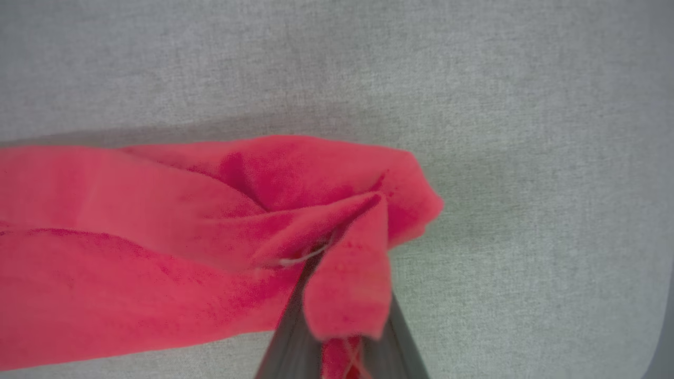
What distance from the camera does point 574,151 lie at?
12.7cm

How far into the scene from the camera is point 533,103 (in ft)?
0.407

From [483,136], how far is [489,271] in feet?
0.236

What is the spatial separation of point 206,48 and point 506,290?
8.02 inches

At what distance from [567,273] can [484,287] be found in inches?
1.63

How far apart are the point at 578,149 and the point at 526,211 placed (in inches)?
1.58

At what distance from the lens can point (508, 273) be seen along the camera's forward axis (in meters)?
0.136

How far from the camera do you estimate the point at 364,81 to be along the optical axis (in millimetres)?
131

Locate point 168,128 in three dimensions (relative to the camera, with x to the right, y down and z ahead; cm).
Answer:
(-9.1, -3.3, 14.0)

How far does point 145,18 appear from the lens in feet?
0.435

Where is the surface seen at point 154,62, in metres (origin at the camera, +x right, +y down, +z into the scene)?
(-0.098, -0.069, 0.137)

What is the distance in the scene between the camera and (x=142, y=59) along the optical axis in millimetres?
137

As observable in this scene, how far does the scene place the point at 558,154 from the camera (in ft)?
0.420

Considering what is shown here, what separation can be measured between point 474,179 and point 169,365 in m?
0.205

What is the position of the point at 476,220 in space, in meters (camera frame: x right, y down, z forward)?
(0.073, 0.017, 0.135)

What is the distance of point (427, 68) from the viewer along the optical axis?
12.8 cm

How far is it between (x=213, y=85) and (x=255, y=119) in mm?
29

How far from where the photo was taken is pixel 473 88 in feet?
0.420
